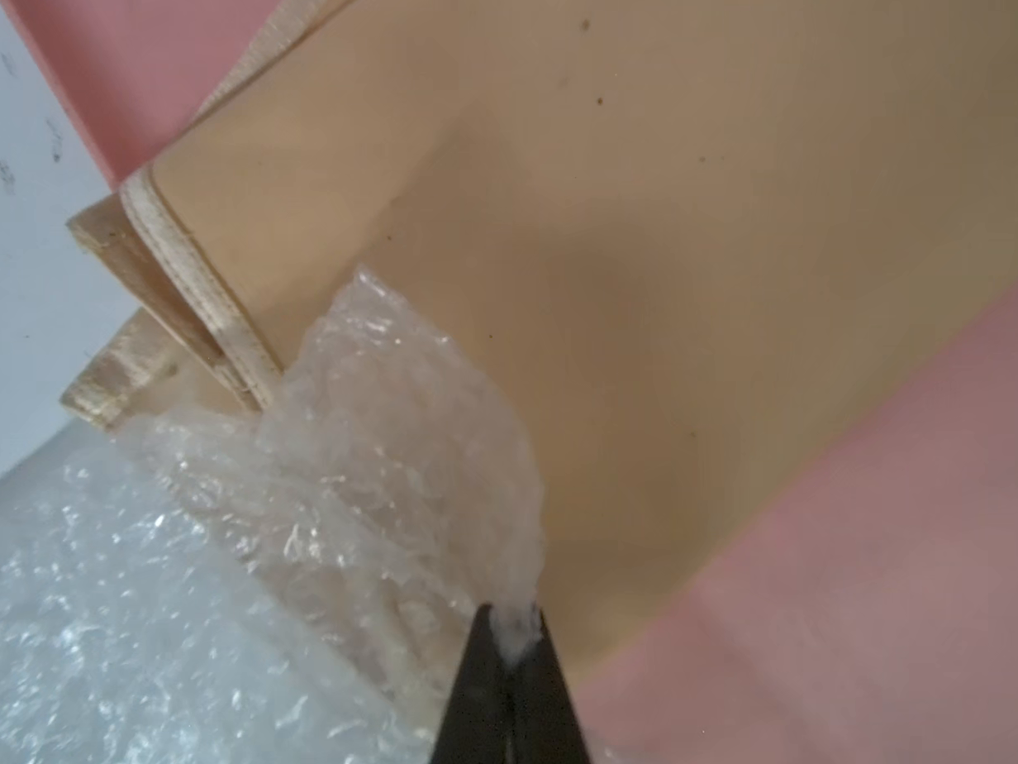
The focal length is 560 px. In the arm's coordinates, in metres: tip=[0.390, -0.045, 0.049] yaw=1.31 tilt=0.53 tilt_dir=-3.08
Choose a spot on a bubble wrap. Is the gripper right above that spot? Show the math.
Bubble wrap: at (173, 633)
Spot straight below the gripper: (529, 579)
Gap right in the image ≈ -0.091 m
Gap up in the image ≈ -0.022 m
Image right, in the arm's axes = (cos(yaw), sin(yaw)) = (cos(1.31), sin(1.31)) = (0.258, 0.966)
Image up, in the arm's axes = (-sin(yaw), cos(yaw)) = (-0.966, 0.258)
Move = gap right × image right + gap up × image up = -0.091 × (0.258, 0.966) + (-0.022) × (-0.966, 0.258) = (-0.002, -0.094) m
Target = tip + move = (0.390, -0.045) + (-0.002, -0.094) = (0.388, -0.139) m
Distance to move = √((-0.002)² + (-0.094)²) = 0.094 m
Lined up (within 0.02 m)? 0.094 ≥ 0.02, so no
